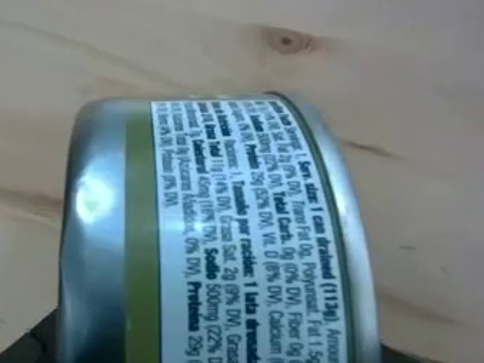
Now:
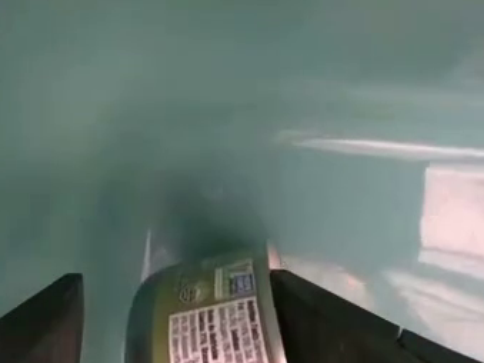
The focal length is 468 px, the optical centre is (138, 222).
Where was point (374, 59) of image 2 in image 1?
out of view
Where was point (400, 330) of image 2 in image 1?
on the gripper
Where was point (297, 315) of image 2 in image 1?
on the gripper
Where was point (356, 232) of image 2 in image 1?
out of view
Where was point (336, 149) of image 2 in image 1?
out of view
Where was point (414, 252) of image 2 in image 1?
out of view
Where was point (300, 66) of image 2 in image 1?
out of view
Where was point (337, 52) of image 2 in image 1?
out of view
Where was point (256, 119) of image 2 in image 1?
out of view
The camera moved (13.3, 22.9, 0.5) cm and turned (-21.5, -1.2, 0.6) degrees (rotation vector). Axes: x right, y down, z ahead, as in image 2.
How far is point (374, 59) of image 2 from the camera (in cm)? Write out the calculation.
Match in image 1: out of view, so can't triangulate
Estimated depth ~ 14.4 cm
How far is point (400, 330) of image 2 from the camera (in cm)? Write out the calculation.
Match in image 1: it moves with the camera, so can't triangulate
Estimated depth ~ 7.4 cm
